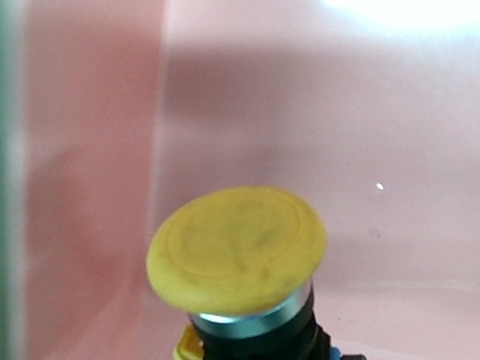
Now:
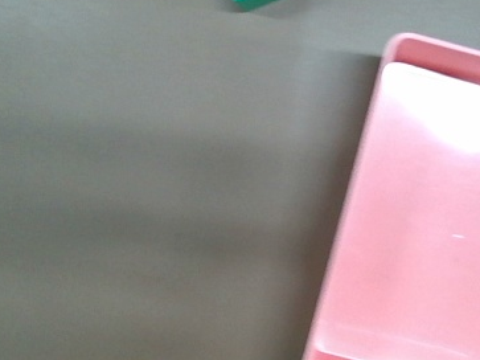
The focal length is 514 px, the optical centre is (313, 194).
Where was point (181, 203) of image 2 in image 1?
out of view
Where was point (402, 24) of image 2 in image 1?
out of view
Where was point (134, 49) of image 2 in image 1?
out of view
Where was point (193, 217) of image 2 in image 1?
out of view
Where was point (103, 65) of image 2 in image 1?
out of view
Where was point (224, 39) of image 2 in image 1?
out of view
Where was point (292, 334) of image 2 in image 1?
out of view
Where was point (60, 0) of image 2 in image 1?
out of view
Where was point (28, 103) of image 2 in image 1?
out of view
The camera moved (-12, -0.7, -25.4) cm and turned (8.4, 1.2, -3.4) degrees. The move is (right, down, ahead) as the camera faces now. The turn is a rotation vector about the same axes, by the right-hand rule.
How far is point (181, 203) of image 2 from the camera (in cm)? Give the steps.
In image 1: out of view, so can't triangulate
Depth ≈ 50.8 cm
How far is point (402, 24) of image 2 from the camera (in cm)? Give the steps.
In image 1: out of view, so can't triangulate
Depth ≈ 47.0 cm
